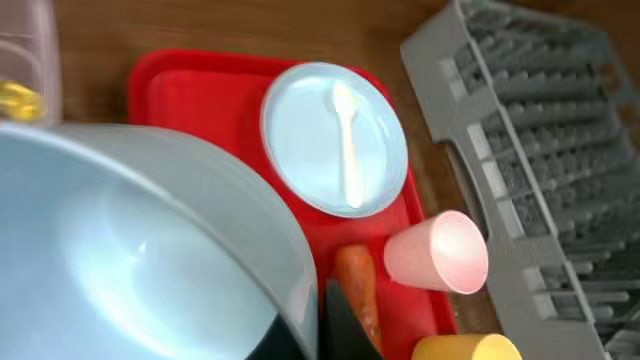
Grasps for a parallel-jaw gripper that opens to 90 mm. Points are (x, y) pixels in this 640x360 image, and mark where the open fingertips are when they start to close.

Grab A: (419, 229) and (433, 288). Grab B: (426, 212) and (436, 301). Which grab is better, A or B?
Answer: B

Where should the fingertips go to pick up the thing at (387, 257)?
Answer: [[424, 212], [444, 301]]

